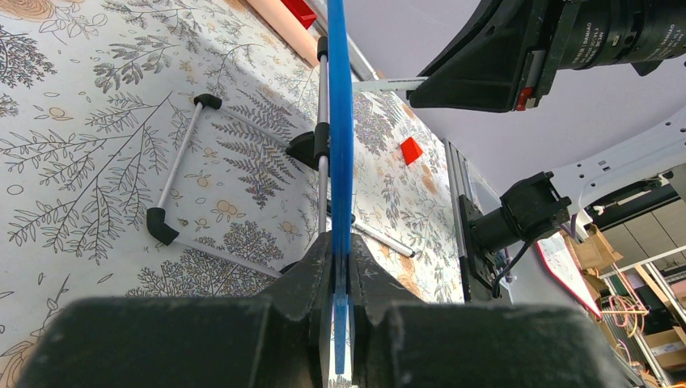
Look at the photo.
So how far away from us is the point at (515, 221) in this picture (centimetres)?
I'd say 53.8 centimetres.
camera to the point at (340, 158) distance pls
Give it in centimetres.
9.3 centimetres, roughly.
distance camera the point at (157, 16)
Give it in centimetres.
Roughly 33.3 centimetres from the viewpoint.
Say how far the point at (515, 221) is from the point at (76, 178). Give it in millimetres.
543 millimetres or so.
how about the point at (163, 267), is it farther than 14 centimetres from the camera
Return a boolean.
True
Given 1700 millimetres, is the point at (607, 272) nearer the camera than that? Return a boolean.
False
